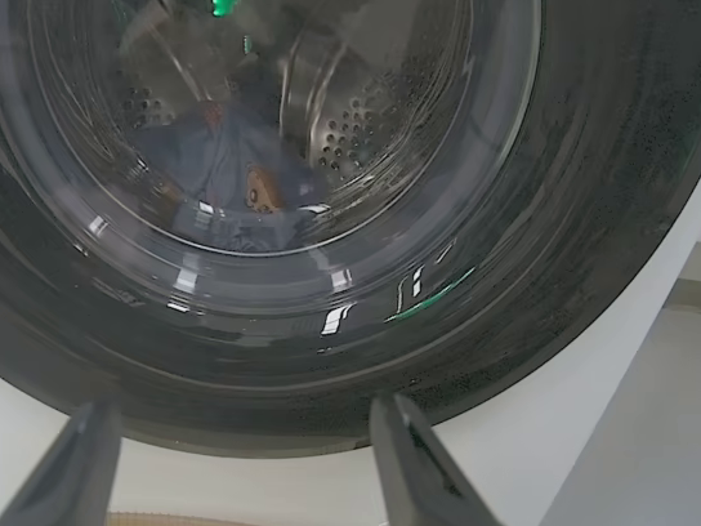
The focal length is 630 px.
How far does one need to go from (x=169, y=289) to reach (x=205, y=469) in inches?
6.16

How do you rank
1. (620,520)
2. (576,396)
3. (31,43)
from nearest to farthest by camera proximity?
(31,43), (576,396), (620,520)

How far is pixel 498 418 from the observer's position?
1.568 feet

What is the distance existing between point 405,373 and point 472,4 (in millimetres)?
214

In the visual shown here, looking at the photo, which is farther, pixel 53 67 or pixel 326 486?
pixel 326 486

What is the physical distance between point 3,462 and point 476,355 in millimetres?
352

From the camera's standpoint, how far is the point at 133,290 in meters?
0.388

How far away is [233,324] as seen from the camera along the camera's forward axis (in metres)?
0.402

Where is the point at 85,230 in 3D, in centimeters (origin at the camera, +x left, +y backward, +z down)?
(16.4, -37.7, -2.1)

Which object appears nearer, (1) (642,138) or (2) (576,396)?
(1) (642,138)

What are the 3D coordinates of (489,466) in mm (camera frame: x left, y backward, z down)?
(-106, -500, 158)

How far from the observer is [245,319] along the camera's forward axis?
0.406 meters

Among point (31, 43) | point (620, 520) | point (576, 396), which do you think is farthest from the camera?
point (620, 520)

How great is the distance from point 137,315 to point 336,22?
210 mm

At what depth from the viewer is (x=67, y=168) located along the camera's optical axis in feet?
1.193

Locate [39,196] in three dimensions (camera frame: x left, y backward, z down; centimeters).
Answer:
(18.4, -35.6, -4.0)

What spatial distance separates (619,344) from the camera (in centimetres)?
45.6

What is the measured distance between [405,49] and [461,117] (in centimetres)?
5.1

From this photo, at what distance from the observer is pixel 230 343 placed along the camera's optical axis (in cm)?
39.6

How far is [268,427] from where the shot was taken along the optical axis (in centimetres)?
40.8

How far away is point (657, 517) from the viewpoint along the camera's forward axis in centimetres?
76.6

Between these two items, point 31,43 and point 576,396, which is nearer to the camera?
point 31,43

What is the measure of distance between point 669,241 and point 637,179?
0.086 m
